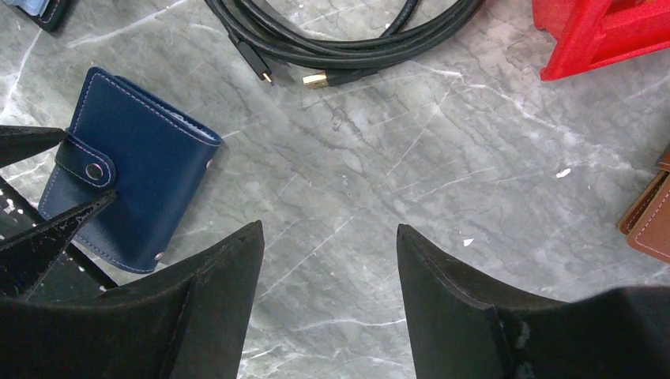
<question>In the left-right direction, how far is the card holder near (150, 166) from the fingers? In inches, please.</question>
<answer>Left 4.0 inches</answer>
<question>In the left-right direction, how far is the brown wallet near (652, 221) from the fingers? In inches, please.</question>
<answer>Right 6.8 inches</answer>
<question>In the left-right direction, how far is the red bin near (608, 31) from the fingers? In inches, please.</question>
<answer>Right 4.3 inches</answer>
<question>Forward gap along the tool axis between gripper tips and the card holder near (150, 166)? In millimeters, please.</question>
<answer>Approximately 52 millimeters</answer>
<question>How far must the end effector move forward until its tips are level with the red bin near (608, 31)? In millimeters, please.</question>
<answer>Approximately 51 millimeters</answer>
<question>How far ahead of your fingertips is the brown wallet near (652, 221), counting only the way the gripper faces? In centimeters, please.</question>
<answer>Approximately 2.2 centimeters</answer>
